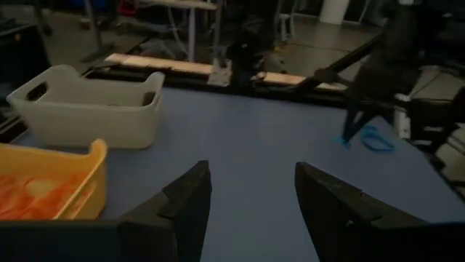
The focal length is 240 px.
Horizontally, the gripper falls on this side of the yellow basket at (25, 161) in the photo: right
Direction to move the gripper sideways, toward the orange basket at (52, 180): left.
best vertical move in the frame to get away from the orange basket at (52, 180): up
